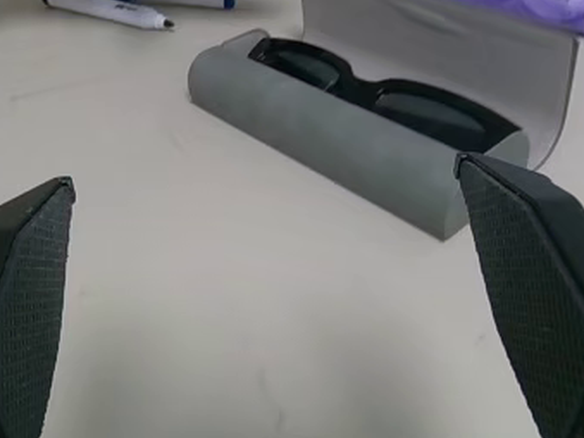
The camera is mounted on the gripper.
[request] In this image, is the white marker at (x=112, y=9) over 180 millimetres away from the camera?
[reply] Yes
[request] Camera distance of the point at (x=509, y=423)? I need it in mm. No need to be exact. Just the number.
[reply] 201
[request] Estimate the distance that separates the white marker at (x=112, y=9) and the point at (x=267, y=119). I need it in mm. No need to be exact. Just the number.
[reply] 191
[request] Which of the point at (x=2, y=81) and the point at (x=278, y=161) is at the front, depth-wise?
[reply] point at (x=278, y=161)
